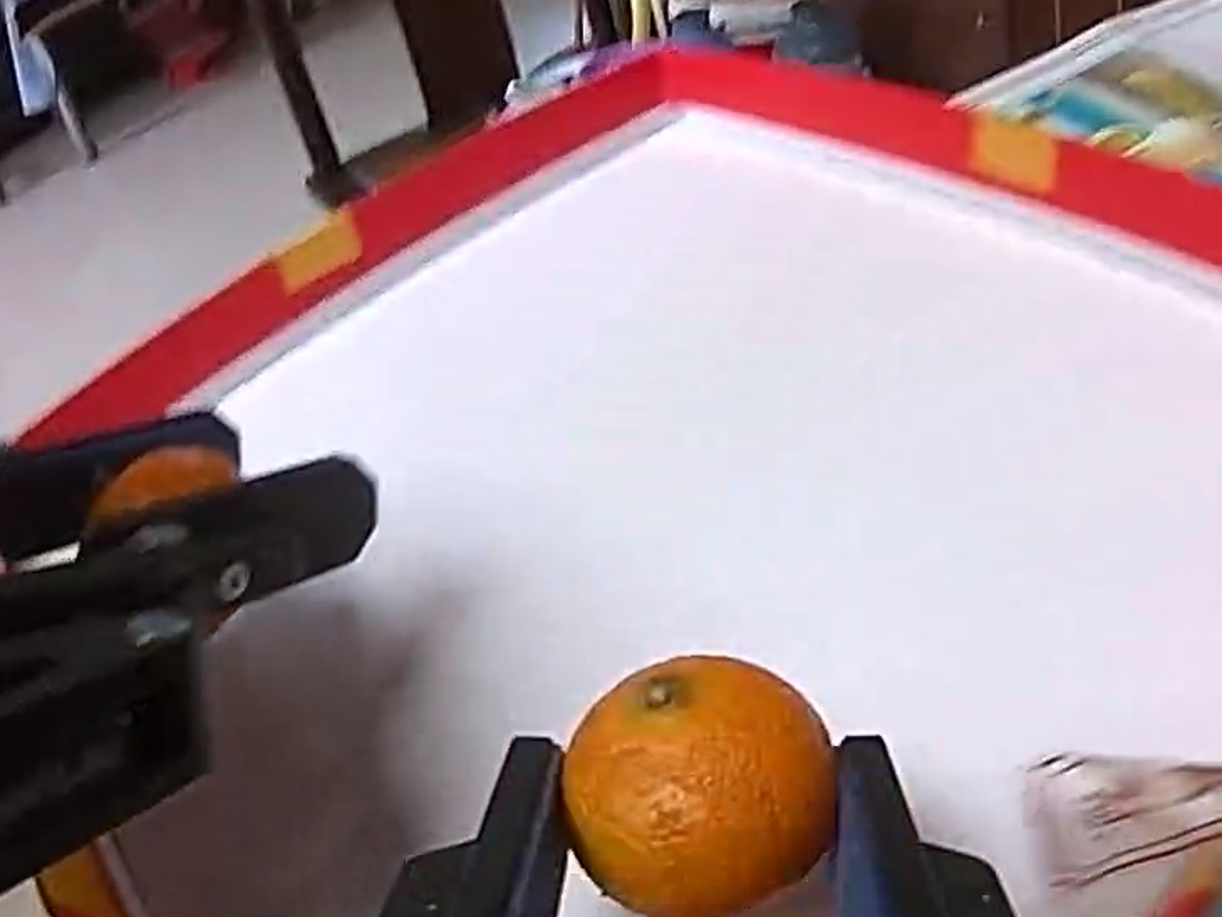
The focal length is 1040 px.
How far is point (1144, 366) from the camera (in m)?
0.204
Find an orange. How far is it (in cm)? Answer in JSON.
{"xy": [696, 780], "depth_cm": 10.5}
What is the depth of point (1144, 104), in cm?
30.3
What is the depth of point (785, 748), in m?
0.109
